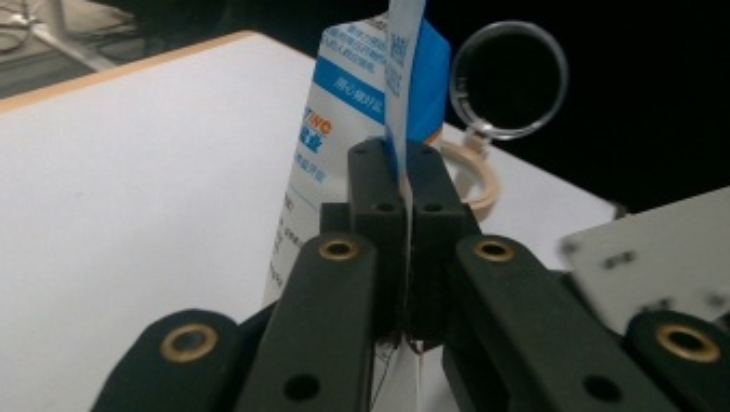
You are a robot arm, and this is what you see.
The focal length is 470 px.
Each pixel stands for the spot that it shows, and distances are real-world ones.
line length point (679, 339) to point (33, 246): 36 cm
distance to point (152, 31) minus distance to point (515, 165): 133 cm
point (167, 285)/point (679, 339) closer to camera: Point (679, 339)
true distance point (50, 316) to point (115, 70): 32 cm
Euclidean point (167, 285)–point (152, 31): 189 cm
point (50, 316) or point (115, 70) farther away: Point (115, 70)
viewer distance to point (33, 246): 31 cm
